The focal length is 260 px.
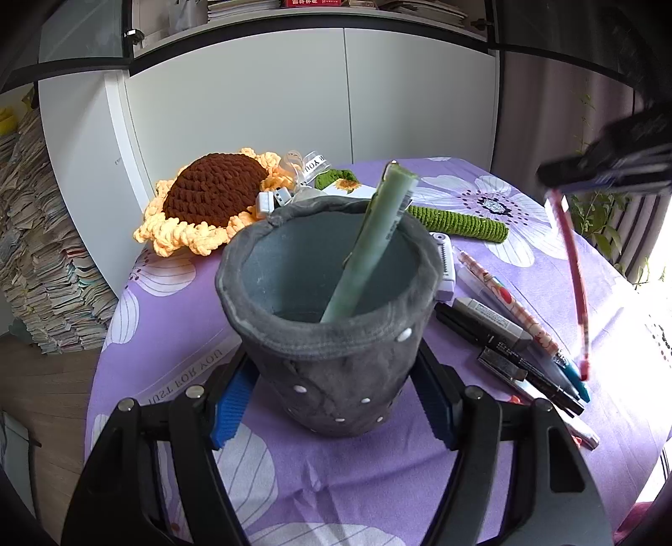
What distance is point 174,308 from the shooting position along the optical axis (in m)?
0.196

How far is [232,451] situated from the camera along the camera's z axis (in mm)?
108

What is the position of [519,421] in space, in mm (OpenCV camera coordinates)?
(60, 49, 59)

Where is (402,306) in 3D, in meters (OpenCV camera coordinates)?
(0.015, 0.008, 0.059)

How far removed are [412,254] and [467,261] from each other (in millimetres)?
151

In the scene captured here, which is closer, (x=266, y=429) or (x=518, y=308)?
(x=266, y=429)

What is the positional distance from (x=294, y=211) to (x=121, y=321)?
22.4 cm

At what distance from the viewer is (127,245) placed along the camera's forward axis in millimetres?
492

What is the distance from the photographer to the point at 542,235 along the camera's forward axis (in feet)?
0.806

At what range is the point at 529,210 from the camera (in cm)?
29.4

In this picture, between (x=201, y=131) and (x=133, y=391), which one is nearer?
(x=133, y=391)

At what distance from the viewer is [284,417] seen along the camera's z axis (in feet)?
0.414

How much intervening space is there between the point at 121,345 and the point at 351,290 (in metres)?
0.216

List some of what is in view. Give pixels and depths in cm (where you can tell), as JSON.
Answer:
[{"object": "green stem", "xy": [458, 219], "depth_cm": 23.6}, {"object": "grey felt pen pot", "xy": [336, 319]}, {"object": "pale green pen", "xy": [370, 248], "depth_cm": 8.6}, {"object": "crocheted sunflower", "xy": [210, 198], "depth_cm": 22.4}, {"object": "purple flowered tablecloth", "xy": [160, 336], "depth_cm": 17.2}, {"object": "red pen", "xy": [573, 277]}]

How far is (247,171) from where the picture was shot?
0.254 meters

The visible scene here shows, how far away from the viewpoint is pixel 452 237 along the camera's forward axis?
0.247 m

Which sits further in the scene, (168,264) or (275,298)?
(168,264)

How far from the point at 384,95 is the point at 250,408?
0.684 m
